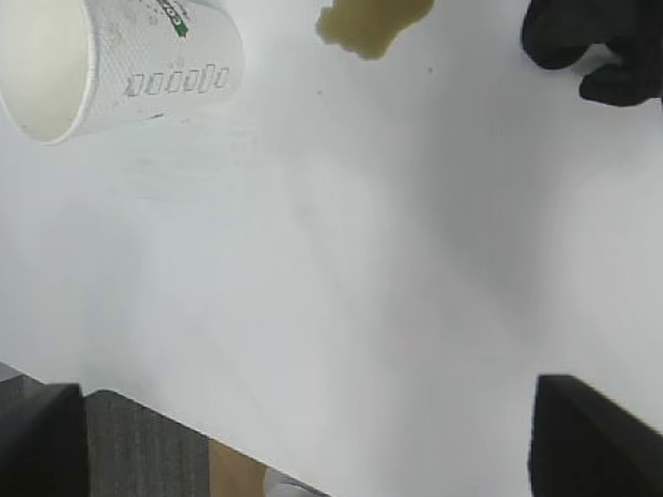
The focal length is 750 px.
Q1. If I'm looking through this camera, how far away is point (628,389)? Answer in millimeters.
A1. 338 mm

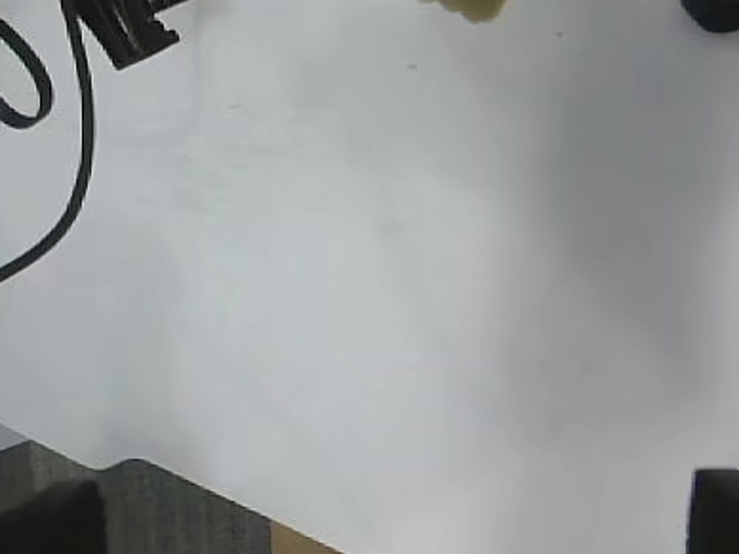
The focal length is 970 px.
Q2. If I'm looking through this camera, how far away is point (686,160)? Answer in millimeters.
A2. 337 mm

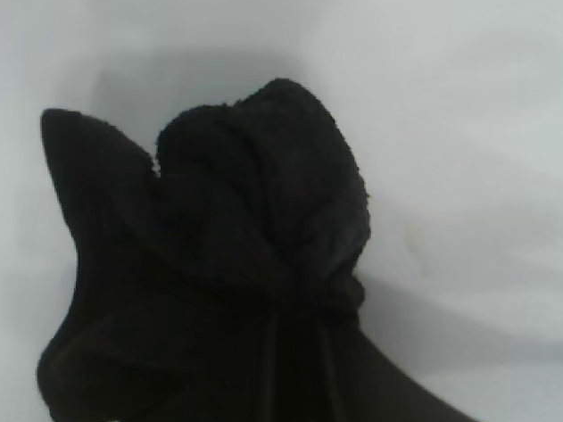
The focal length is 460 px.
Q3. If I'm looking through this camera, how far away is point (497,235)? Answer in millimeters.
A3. 134 mm

